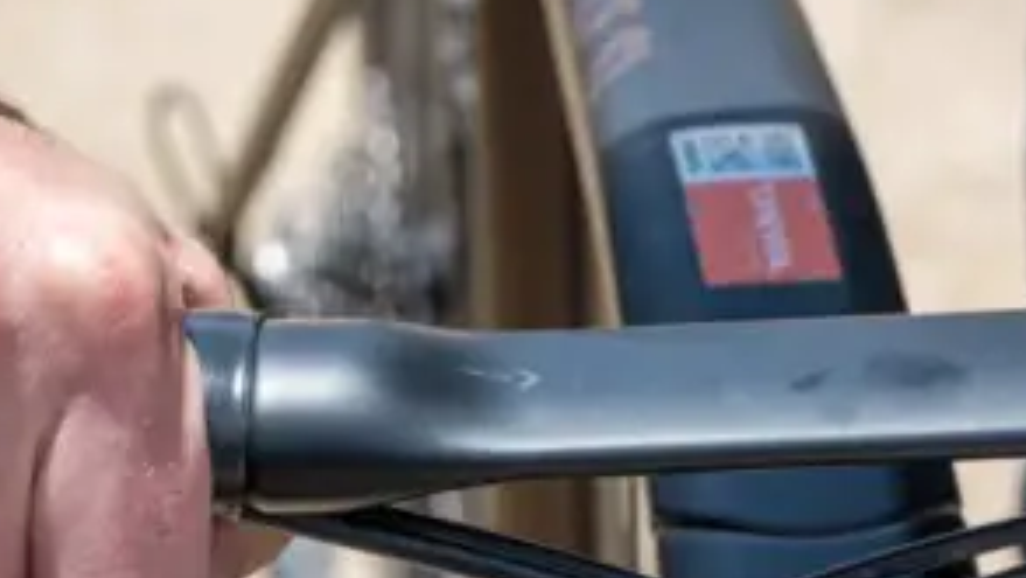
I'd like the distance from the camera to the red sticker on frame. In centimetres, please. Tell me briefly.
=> Its depth is about 86.4 cm.
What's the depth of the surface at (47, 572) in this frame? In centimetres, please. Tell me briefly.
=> Close to 71.7 cm.
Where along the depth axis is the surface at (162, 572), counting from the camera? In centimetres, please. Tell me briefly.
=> I'd estimate 71.5 cm.
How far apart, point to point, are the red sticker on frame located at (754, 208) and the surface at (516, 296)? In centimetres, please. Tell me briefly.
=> It's about 33.1 cm.
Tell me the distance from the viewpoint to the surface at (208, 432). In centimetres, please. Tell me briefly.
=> The depth is 71.1 cm.
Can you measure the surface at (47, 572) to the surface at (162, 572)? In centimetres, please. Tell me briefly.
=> The distance is about 1.6 cm.
